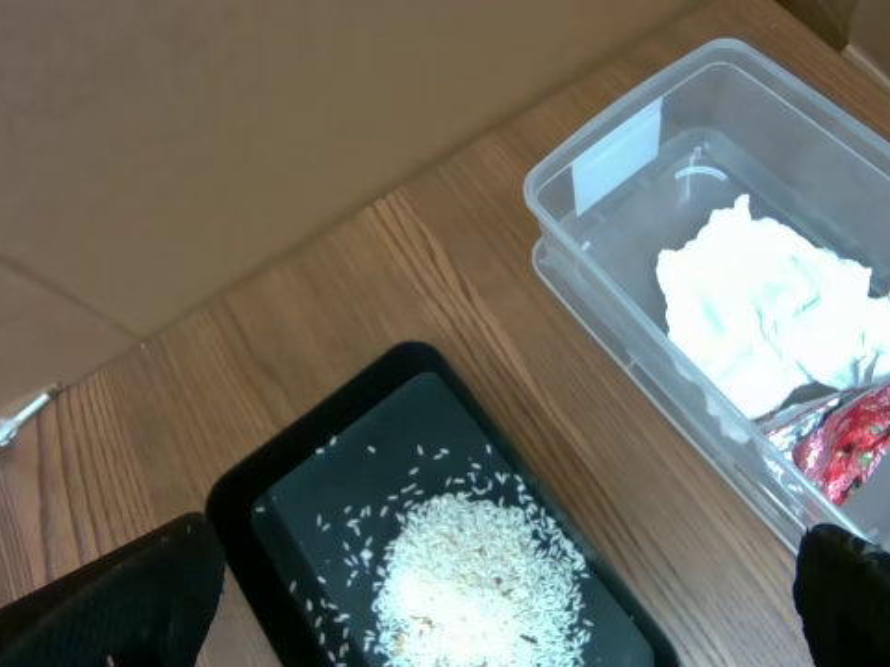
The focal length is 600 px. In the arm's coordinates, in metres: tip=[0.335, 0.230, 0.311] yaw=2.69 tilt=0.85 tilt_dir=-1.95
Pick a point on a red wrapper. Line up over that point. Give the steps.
Red wrapper: at (840, 451)
Going straight down, the gripper lands at: (550, 573)
Offset right in the image ≈ 0.178 m
Offset up in the image ≈ 0.069 m
Image right, in the arm's axes = (cos(yaw), sin(yaw)) = (cos(2.69), sin(2.69)) = (-0.900, 0.436)
Image up, in the arm's axes = (-sin(yaw), cos(yaw)) = (-0.436, -0.900)
Move = offset right × image right + offset up × image up = 0.178 × (-0.900, 0.436) + 0.069 × (-0.436, -0.900) = (-0.190, 0.016) m
New position = tip + move = (0.335, 0.230) + (-0.190, 0.016) = (0.145, 0.246) m
Length of the move = √((-0.190)² + 0.016²) = 0.191 m
Lined up before moving (within 0.02 m)? 0.191 ≥ 0.02, so no
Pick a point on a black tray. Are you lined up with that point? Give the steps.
Black tray: at (405, 408)
Going straight down, the gripper lands at: (550, 573)
Offset right in the image ≈ -0.104 m
Offset up in the image ≈ 0.111 m
Image right, in the arm's axes = (cos(yaw), sin(yaw)) = (cos(2.69), sin(2.69)) = (-0.900, 0.436)
Image up, in the arm's axes = (-sin(yaw), cos(yaw)) = (-0.436, -0.900)
Move = offset right × image right + offset up × image up = -0.104 × (-0.900, 0.436) + 0.111 × (-0.436, -0.900) = (0.045, -0.145) m
New position = tip + move = (0.335, 0.230) + (0.045, -0.145) = (0.380, 0.085) m
Length of the move = √(0.045² + (-0.145)²) = 0.152 m
Lined up (within 0.02 m)? 0.152 ≥ 0.02, so no
